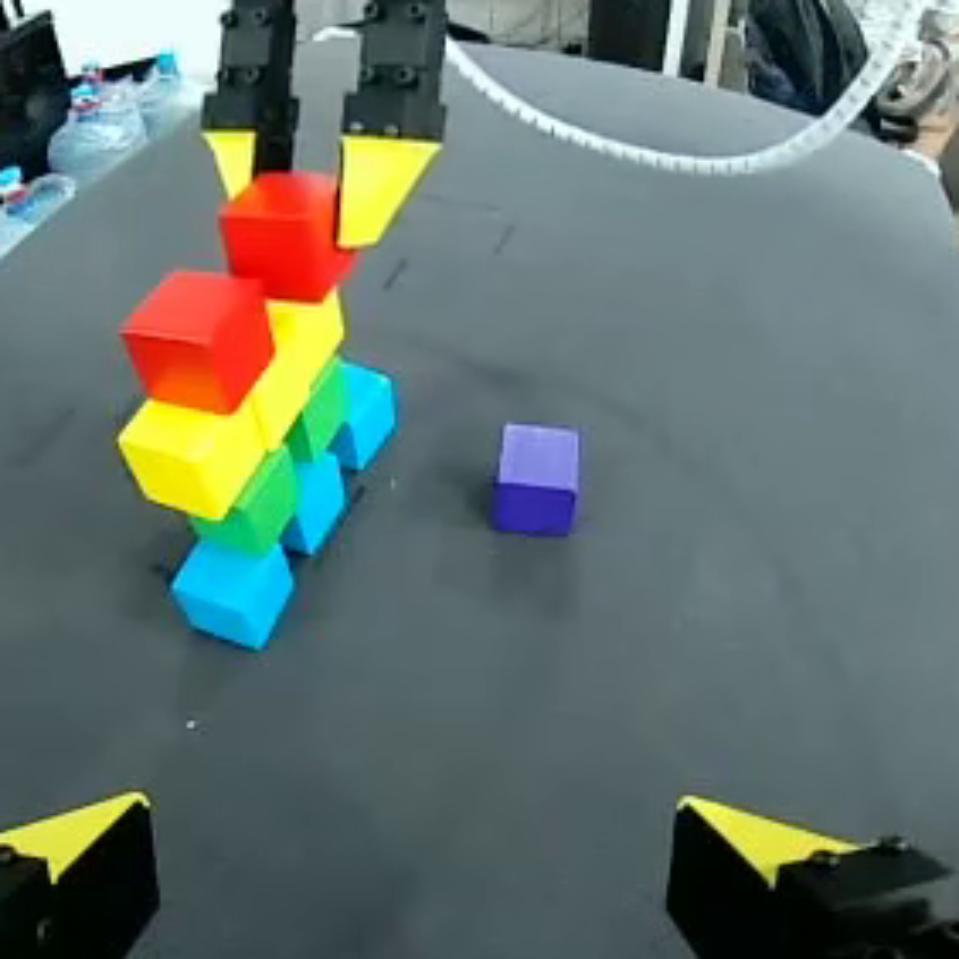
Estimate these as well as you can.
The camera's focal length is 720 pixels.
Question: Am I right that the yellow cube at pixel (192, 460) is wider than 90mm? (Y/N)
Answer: N

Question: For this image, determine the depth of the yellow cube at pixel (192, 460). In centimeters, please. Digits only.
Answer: 20

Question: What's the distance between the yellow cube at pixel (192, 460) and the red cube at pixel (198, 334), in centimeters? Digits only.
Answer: 4

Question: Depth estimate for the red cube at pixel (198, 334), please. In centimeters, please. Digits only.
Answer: 18

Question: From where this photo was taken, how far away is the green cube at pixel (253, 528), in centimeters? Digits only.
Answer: 23

